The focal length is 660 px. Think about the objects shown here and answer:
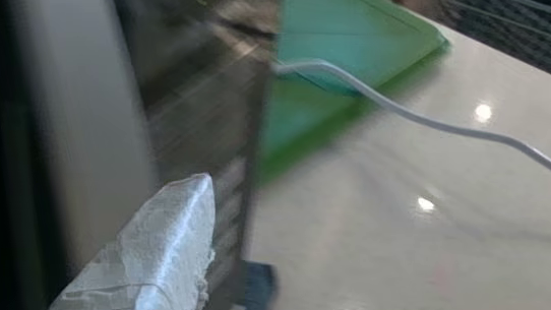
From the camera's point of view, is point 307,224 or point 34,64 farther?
point 307,224

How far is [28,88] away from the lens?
0.158m

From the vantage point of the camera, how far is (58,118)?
16.6 cm

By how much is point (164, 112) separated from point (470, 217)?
0.360m

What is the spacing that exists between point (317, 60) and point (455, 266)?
229mm

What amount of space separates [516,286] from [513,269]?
0.016 metres

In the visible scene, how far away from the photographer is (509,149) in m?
0.584

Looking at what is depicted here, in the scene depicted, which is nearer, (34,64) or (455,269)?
(34,64)

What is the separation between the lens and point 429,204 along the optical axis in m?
0.521

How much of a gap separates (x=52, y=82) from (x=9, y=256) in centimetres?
5.1

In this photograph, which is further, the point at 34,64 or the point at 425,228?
the point at 425,228

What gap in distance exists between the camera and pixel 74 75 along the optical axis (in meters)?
0.169

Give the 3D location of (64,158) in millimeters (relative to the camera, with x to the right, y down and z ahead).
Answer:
(-51, 1, 170)

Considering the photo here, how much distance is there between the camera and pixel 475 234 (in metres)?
0.501

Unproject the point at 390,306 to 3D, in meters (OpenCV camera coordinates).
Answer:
(0.079, 0.104, 0.436)

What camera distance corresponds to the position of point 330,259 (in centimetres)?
46.3

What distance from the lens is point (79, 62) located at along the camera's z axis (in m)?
0.169

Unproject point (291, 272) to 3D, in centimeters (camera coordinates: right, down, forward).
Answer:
(1.1, 8.2, 44.8)

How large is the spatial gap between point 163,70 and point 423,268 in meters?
0.315

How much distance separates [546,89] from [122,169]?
0.580 meters

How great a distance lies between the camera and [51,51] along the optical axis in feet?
0.526
